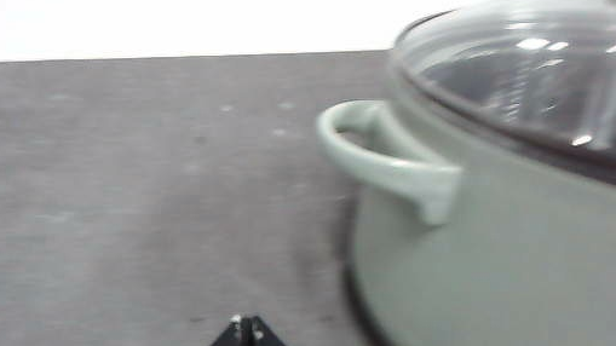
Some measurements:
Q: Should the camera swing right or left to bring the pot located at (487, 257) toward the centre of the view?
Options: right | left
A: right
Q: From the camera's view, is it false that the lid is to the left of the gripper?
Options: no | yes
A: yes
